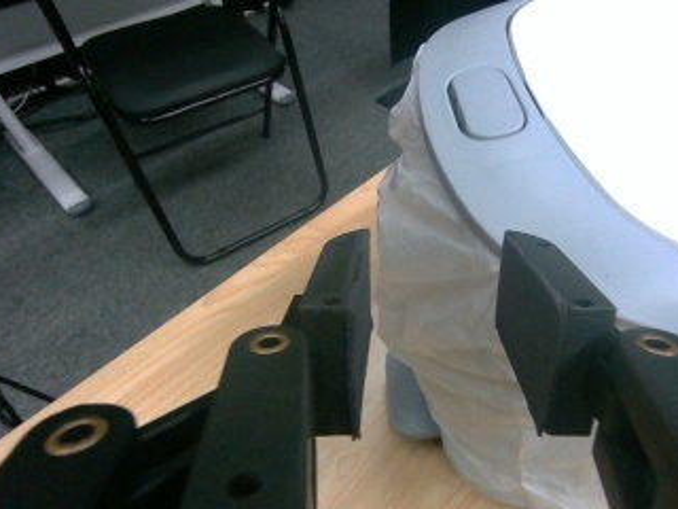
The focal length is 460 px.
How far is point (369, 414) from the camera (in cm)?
33.3
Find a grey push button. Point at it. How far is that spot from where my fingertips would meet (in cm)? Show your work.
Where the fingertips would meet: at (435, 281), depth ≈ 11.2 cm
Grey push button: at (488, 111), depth ≈ 15.0 cm
Ahead = object depth - fingertip depth = 15.0 - 11.2 = 3.8 cm
Right of the fingertips ≈ 2.1 cm
Down from the fingertips ≈ -5.3 cm
Total distance = √(ahead² + right² + down²) = √(3.8² + 2.1² + (-5.3)²) = 6.9 cm
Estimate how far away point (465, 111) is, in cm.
15.1
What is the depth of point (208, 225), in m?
1.23
